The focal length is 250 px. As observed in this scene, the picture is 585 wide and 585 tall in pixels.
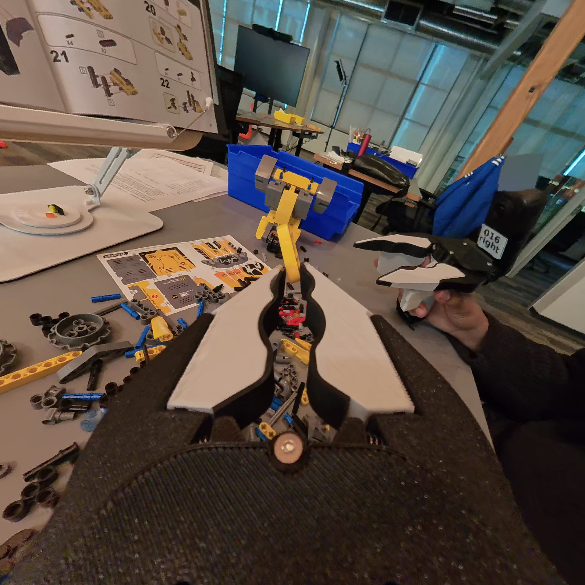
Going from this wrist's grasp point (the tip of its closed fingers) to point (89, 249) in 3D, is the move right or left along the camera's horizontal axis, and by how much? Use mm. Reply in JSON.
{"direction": "left", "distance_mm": 242}

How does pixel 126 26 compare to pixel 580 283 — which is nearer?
pixel 126 26

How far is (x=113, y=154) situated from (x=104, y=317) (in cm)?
22.5

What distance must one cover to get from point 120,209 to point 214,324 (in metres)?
0.40

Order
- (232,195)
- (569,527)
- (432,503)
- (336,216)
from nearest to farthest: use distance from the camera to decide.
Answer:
(432,503), (569,527), (336,216), (232,195)

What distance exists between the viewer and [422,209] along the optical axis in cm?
174.7

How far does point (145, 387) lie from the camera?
2.70 inches

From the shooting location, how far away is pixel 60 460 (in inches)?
5.67

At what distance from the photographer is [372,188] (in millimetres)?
1654

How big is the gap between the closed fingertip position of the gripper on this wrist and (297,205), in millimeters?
274

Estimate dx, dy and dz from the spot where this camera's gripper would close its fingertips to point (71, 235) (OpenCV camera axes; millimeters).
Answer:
(-271, -55, 149)

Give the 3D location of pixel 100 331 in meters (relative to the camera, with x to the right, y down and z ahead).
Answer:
(-0.160, 0.033, 0.204)

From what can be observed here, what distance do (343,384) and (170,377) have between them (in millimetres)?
50

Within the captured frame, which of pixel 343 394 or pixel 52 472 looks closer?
pixel 343 394

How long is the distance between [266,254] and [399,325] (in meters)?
0.24

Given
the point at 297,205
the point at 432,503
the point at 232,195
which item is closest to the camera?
the point at 432,503

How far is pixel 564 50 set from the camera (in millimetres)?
1785

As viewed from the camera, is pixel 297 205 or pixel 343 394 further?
pixel 297 205

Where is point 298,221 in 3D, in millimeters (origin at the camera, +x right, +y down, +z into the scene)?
(10, -124, 430)

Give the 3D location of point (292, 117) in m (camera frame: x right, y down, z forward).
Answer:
(-0.002, -2.719, 3.806)

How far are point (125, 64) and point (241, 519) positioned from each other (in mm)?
349

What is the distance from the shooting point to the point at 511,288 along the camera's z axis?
9.760 feet

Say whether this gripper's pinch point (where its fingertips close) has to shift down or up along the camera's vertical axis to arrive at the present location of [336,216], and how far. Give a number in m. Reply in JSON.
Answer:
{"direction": "up", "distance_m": 0.140}

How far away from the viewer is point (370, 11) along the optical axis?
14.965 feet

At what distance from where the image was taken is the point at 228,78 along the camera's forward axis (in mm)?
1714

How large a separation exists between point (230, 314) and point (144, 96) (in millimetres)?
289

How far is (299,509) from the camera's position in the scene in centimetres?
4.4
